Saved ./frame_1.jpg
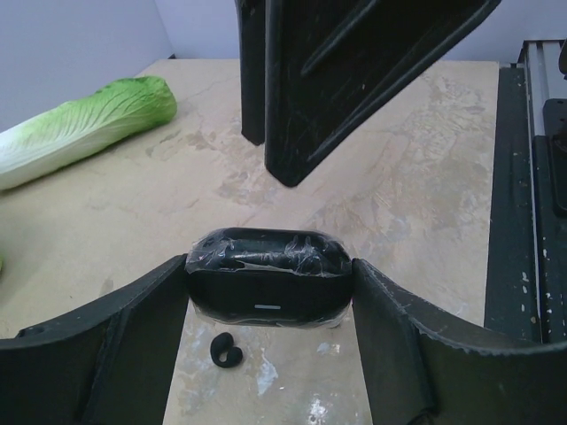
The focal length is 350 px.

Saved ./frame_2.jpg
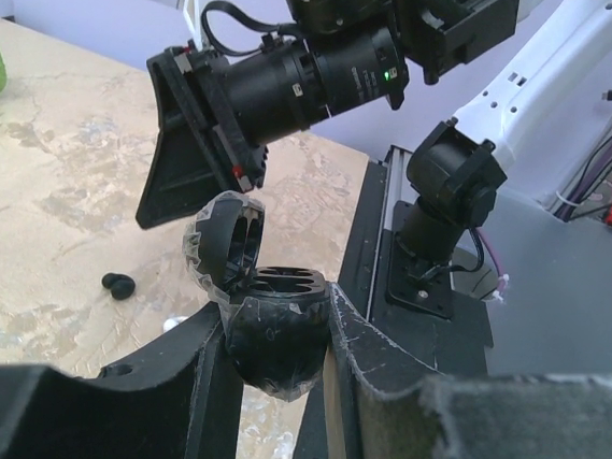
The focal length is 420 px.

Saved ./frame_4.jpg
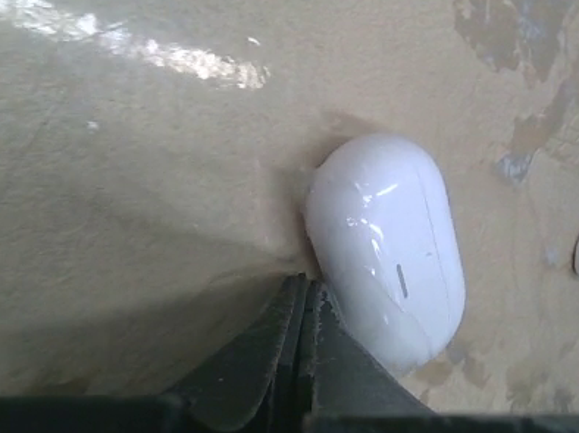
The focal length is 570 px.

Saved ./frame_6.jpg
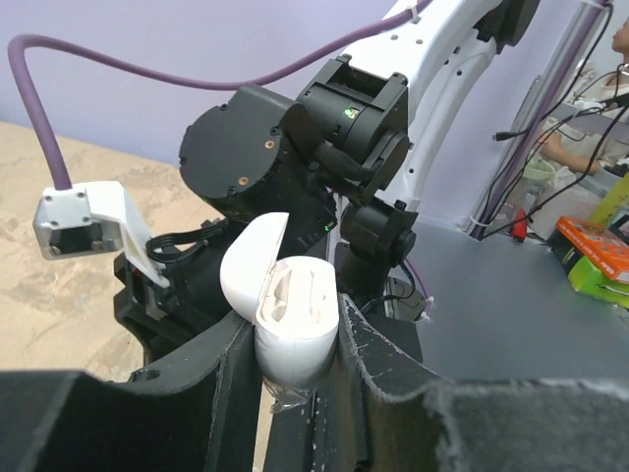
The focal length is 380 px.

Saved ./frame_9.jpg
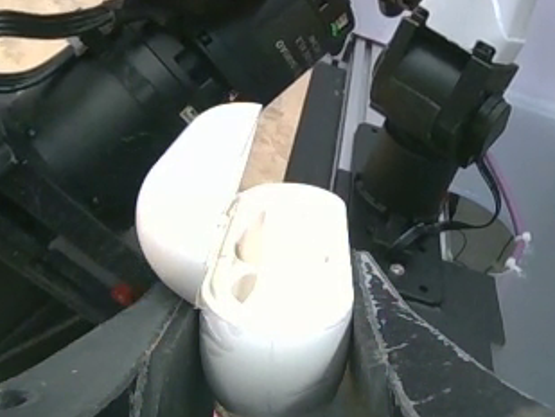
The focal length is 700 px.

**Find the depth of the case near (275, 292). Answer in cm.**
10.6 cm

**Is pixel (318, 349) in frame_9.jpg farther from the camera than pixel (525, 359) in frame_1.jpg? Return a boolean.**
True

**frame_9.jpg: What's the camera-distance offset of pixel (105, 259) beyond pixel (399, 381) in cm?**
13.7 cm

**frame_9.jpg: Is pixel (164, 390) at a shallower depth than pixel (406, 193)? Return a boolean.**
True

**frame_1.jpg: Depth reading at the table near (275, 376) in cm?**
25.4 cm

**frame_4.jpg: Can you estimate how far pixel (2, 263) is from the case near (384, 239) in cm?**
8.1 cm

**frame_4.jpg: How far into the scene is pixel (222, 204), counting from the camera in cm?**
13.7 cm

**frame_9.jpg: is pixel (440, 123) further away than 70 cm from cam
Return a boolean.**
False

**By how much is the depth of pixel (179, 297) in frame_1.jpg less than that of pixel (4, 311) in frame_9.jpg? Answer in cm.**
10.0 cm

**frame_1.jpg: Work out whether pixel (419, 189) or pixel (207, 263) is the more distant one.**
Pixel (419, 189)

